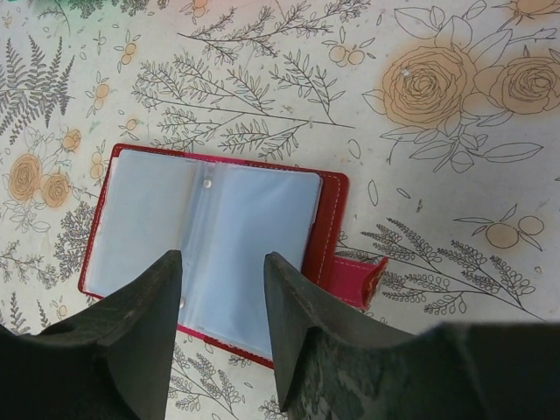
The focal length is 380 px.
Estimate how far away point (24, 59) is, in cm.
33.0
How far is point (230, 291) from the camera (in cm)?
20.3
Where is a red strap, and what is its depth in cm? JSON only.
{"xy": [355, 276], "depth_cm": 18.1}
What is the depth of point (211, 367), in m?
0.211
